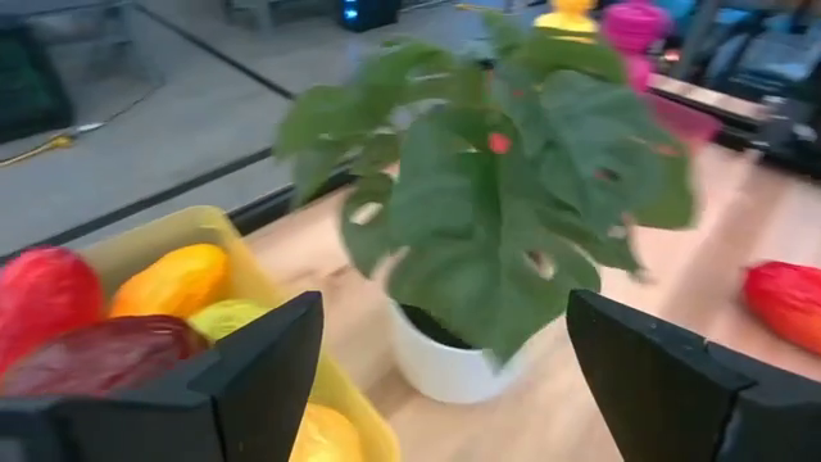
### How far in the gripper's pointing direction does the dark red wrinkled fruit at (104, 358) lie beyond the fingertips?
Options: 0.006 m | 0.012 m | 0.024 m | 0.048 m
0.048 m

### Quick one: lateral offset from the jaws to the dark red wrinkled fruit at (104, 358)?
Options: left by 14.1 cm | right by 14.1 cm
left by 14.1 cm

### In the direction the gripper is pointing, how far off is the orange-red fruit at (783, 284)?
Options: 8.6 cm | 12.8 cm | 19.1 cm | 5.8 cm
19.1 cm

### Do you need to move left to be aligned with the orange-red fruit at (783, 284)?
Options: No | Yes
No

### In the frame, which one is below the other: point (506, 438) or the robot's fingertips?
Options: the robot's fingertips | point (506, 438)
point (506, 438)

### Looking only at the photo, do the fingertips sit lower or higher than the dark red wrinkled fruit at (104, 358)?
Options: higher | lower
higher

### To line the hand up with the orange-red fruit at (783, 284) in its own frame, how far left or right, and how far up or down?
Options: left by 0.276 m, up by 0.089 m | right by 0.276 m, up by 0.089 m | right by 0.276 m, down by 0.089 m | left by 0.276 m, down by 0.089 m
right by 0.276 m, down by 0.089 m

